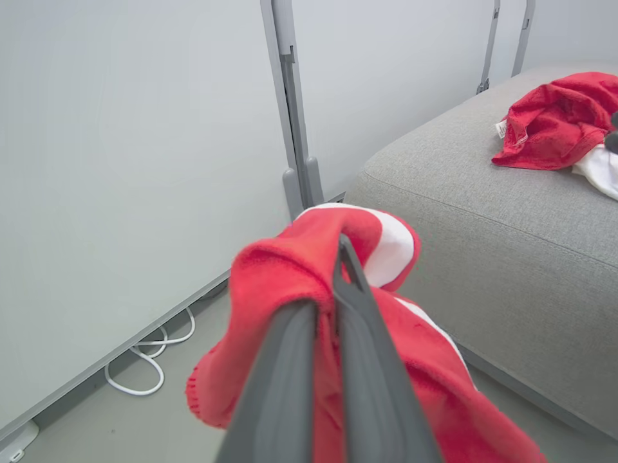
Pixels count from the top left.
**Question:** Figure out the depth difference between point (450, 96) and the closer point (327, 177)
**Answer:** Around 33.1 centimeters, I think.

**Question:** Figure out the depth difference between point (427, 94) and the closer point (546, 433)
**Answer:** Around 64.4 centimeters, I think.

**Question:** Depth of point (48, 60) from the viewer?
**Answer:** Roughly 41.0 centimeters from the viewpoint.

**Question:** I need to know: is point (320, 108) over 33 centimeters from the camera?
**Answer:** Yep

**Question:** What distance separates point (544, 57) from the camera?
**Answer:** 118.9 centimeters, roughly.

